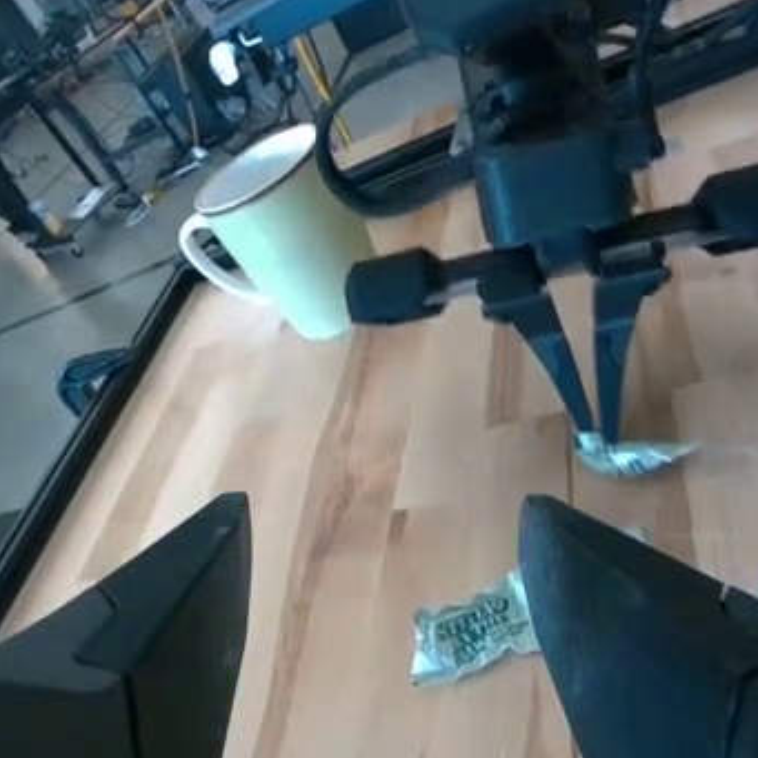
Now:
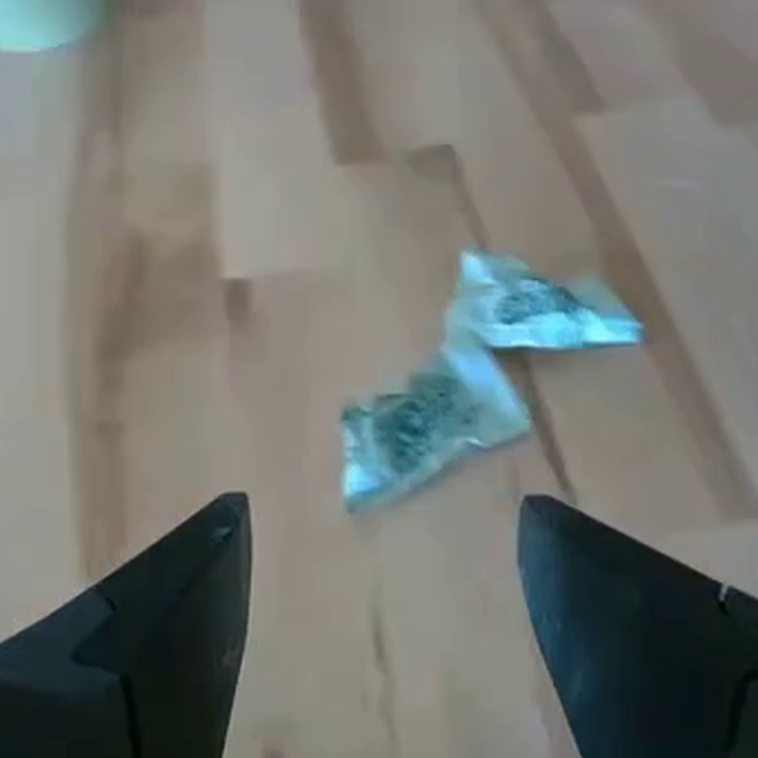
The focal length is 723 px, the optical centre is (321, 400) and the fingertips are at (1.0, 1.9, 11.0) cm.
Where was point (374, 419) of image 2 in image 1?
[438, 621]
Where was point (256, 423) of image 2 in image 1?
[385, 615]
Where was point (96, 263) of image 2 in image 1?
[323, 491]
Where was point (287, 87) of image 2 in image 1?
[471, 370]
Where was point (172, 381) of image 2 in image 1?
[347, 580]
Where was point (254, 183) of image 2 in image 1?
[430, 441]
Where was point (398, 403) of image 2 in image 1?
[460, 612]
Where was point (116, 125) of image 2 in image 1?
[357, 396]
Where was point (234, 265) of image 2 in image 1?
[401, 500]
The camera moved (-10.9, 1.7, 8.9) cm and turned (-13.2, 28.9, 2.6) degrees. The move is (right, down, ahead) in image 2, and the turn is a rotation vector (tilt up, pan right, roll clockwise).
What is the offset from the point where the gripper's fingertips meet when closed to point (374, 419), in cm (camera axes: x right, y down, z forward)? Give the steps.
Match in image 1: (438, 621)
Lens distortion: small
Corrected for the turn = (438, 621) rotated by (13.2, -28.9, -2.6) degrees = (70, 454)
Disparity in x = 70 − 374 = -304 px
Pixels from centre = 70 − 321 = -251 px
Depth = (focal length × move right − pixels from centre × move ahead) / disparity = (723 × (-10.9) − (-251) × 8.9) / (-304) = (-7880.7 − (-2233.9)) / (-304) = -5646.8 / (-304) = 18.6 cm
Right of the camera = (x − centre x) × depth / focal length = (374 − 321) × 18.6 / 723 = 1.4 cm
Down from the camera = (y − centre y) × depth / focal length = (419 − 400) × 18.6 / 723 = 0.5 cm
From the fingertips = (right, down, depth) − fingertips = (1.4, 0.5, 18.6) − (1.0, 1.9, 11.0) = (0.4, -1.4, 7.6) cm
Between the fingers? no
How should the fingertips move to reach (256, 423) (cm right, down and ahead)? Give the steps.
Match in image 1: (385, 615)
Lens distortion: small
Corrected for the turn = (385, 615) rotated by (13.2, -28.9, -2.6) degrees = (12, 455)
Disparity in x = 12 − 256 = -244 px
Pixels from centre = 12 − 321 = -309 px
Depth = (focal length × move right − pixels from centre × move ahead) / disparity = (723 × (-10.9) − (-309) × 8.9) / (-244) = (-7880.7 − (-2750.1)) / (-244) = -5130.6 / (-244) = 21.0 cm
Right of the camera = (x − centre x) × depth / focal length = (256 − 321) × 21.0 / 723 = -1.9 cm
Down from the camera = (y − centre y) × depth / focal length = (423 − 400) × 21.0 / 723 = 0.7 cm
From the fingertips = (right, down, depth) − fingertips = (-1.9, 0.7, 21.0) − (1.0, 1.9, 11.0) = (-2.9, -1.2, 10.0) cm
Between the fingers? no
